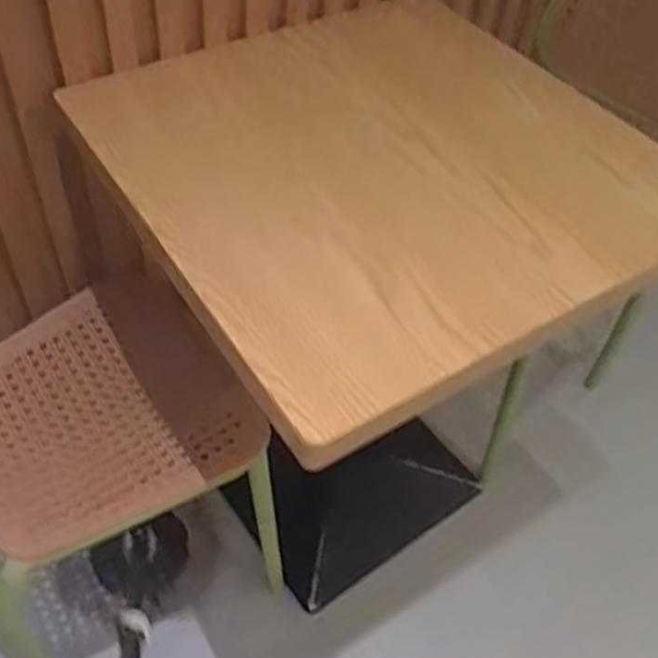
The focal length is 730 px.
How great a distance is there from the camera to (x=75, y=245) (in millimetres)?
1351

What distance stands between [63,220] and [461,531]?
907mm

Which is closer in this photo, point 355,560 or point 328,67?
point 328,67

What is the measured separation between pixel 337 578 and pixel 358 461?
7.86 inches

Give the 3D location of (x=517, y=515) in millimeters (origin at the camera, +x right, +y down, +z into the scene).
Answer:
(345, 341, 1353)

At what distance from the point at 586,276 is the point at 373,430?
11.00 inches

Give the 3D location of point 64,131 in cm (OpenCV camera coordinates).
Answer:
(-38.8, -29.1, 104.6)

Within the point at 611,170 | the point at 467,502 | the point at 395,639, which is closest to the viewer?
the point at 611,170

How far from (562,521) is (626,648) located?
226 millimetres

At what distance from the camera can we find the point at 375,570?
127.1 cm

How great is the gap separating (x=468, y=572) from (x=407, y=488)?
0.17 meters

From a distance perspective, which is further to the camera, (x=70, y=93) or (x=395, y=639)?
(x=395, y=639)

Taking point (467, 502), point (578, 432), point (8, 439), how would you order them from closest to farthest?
point (8, 439), point (467, 502), point (578, 432)

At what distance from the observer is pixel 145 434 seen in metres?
0.95

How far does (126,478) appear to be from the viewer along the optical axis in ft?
2.97

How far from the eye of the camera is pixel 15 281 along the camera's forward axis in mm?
1414

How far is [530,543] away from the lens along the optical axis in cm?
132.7

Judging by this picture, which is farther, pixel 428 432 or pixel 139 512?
pixel 428 432

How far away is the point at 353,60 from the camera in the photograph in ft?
3.11

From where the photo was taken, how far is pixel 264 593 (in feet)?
3.96

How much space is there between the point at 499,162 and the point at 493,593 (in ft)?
2.49

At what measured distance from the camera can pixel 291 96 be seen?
36.01 inches

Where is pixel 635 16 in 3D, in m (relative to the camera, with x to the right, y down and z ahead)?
(0.355, -0.364, 0.846)
